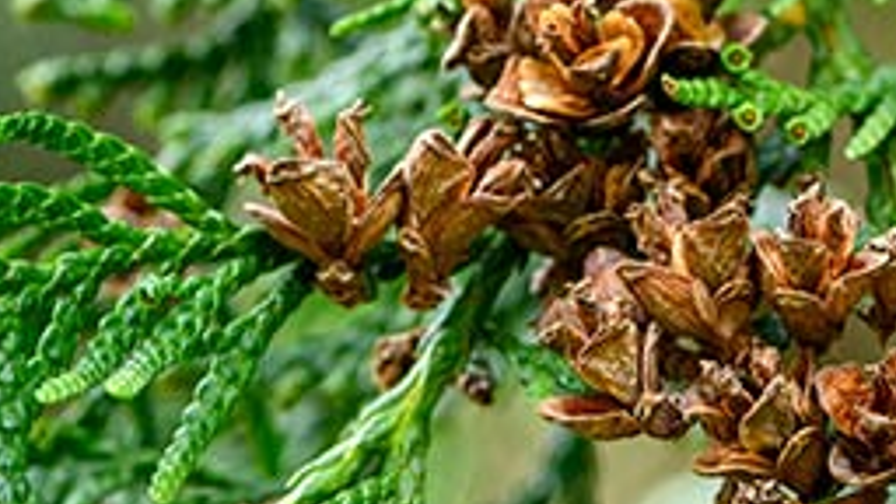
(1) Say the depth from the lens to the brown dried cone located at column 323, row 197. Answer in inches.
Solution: Around 6.9 inches.
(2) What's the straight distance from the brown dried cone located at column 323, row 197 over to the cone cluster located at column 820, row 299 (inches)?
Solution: They're about 1.0 inches apart.
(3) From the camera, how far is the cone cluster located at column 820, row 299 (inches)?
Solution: I'd say 6.7 inches.
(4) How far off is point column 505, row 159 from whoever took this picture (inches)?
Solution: It's 7.0 inches away.
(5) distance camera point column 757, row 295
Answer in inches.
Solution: Its depth is about 6.8 inches.
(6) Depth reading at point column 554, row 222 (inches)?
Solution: About 7.0 inches from the camera.
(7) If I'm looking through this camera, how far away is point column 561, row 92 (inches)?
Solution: Point column 561, row 92 sits about 6.9 inches away.
